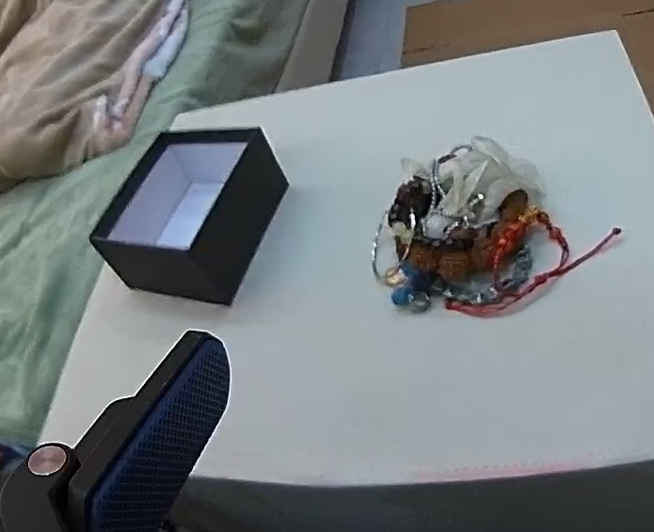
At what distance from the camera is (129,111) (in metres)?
0.623

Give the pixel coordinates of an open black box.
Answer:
(192, 216)

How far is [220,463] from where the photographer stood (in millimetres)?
317

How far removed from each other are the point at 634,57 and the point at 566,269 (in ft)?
3.202

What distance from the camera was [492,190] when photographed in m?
0.325

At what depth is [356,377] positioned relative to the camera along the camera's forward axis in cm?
32.3

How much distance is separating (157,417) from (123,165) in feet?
1.738

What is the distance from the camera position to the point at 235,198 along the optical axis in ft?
1.281

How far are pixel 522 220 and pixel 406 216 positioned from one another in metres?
0.069

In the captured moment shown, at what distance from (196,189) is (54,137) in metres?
0.232

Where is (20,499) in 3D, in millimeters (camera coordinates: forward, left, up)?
(71, 46, -34)

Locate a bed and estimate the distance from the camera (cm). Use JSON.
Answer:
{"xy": [18, 258], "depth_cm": 53.5}

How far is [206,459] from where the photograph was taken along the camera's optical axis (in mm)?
321

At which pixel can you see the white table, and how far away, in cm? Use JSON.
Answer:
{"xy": [460, 390], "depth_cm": 29.3}

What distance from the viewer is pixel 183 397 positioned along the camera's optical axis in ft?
0.330

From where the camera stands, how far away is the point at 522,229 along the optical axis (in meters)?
0.312

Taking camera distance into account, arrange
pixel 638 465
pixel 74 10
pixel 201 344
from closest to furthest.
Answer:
pixel 201 344 < pixel 638 465 < pixel 74 10

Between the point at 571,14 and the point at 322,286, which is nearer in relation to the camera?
the point at 322,286

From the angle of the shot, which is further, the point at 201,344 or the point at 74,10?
the point at 74,10

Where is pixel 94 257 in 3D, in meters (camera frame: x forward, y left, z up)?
(0.496, 0.211, 0.001)
